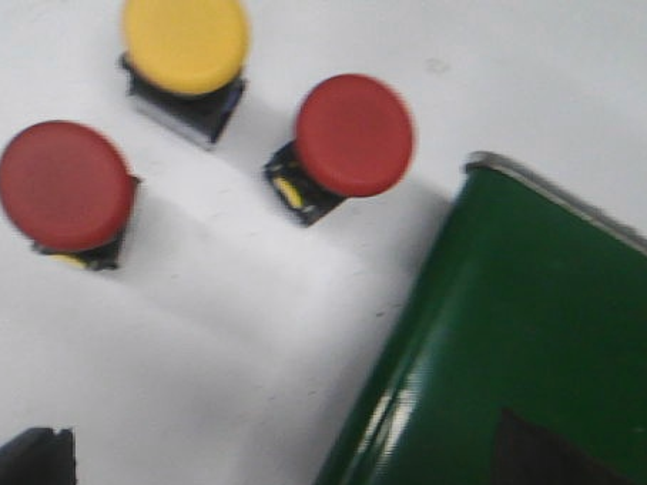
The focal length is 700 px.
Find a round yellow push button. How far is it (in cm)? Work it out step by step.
Pixel: (185, 43)
Opposite edges: (127, 48), (245, 48)
Span in the image = 245 − 127 = 118 px
True span ≈ 3.5 cm
Depth = focal length × true span / span in the image = 700 × 3.5 / 118 = 20.8 cm
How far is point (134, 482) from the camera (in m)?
0.278
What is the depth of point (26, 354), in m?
0.272
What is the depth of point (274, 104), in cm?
28.8
